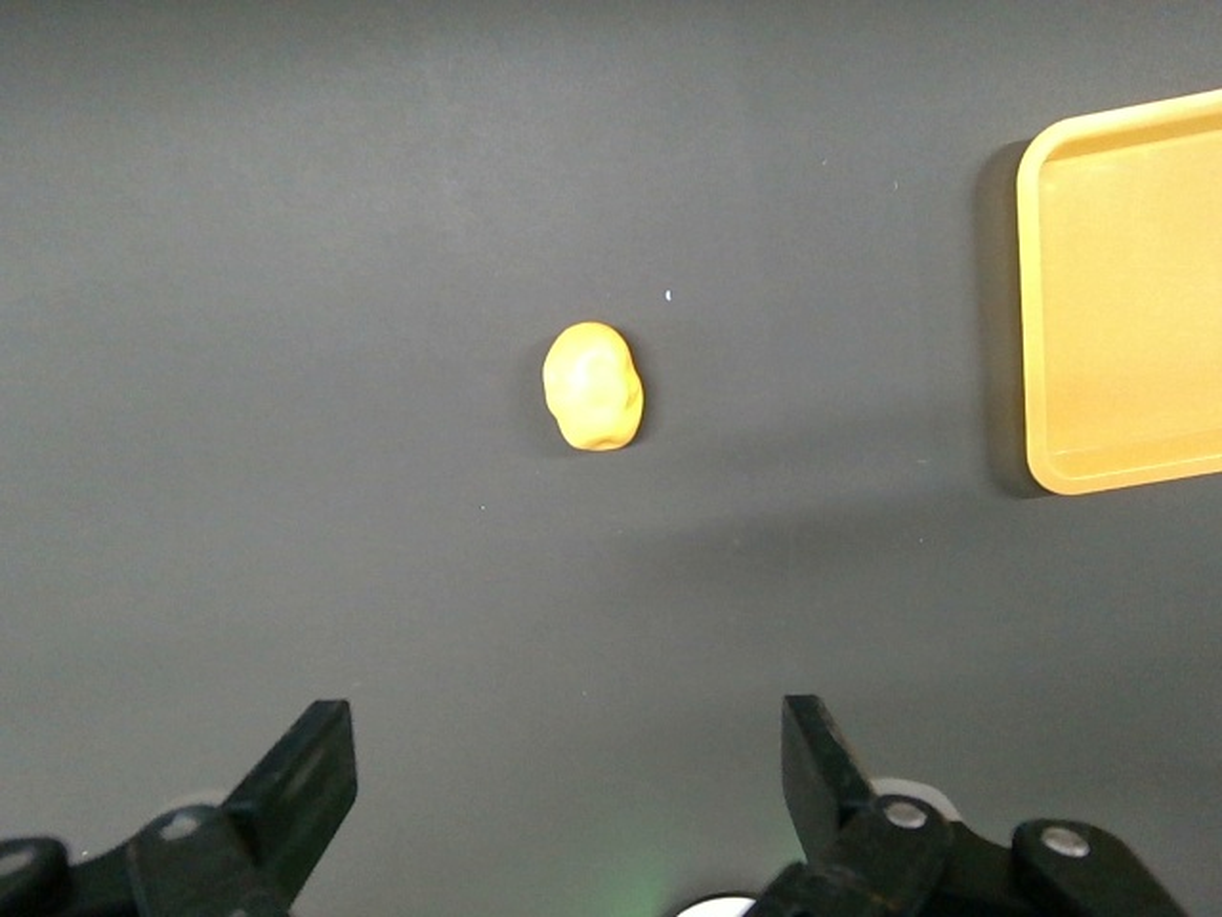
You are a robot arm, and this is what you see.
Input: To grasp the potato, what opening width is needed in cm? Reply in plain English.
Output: The width of the potato is 6.7 cm.
